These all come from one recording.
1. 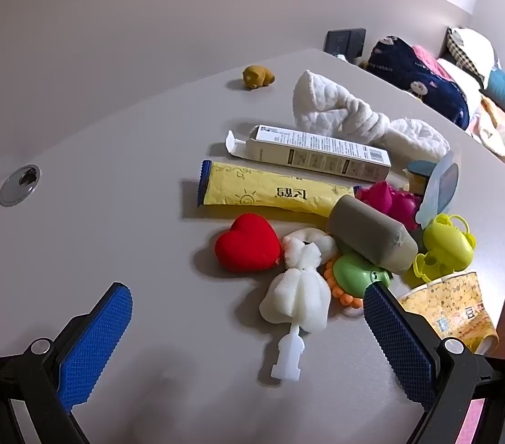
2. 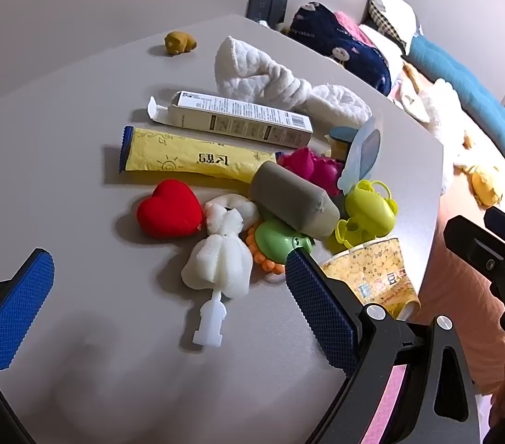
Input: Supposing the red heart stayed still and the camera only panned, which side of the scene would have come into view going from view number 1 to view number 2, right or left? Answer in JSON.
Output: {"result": "right"}
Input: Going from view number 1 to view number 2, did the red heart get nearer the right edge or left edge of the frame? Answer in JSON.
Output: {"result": "left edge"}
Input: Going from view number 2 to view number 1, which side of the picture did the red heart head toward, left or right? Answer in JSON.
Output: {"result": "right"}
